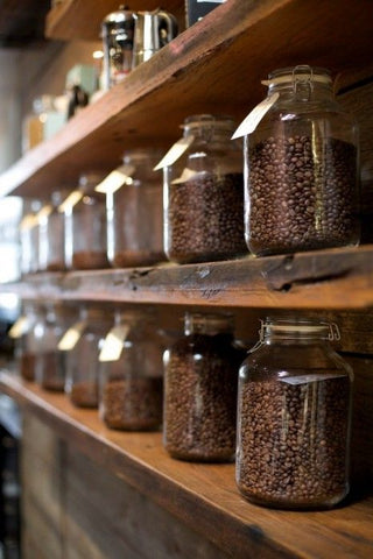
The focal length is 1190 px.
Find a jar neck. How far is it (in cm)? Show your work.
Location: (297, 331)
Edge pixels: (260, 331), (338, 332)
Size in the image = sqrt((338 - 260)^2 + (332 - 331)^2) = 78 px
Real size ≈ 11.2 cm
Distance = focal length * real size / size in the image = 1190 * 11.2 / 78 = 170.9 cm
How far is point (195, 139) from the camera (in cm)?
193.8
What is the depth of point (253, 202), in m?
1.640
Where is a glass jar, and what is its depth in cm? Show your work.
Location: (293, 418)
Edge pixels: (293, 507), (295, 320)
Size in the image = sqrt((295 - 293)^2 + (507 - 320)^2) = 187 px
Real size ≈ 25.8 cm
Distance = focal length * real size / size in the image = 1190 * 25.8 / 187 = 164.2 cm
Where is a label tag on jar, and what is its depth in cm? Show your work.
Location: (309, 379)
Edge pixels: (281, 381), (345, 375)
Size in the image = sqrt((345 - 281)^2 + (381 - 375)^2) = 64 px
Real size ≈ 8.9 cm
Distance = focal length * real size / size in the image = 1190 * 8.9 / 64 = 165.5 cm
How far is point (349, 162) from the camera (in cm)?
162.2
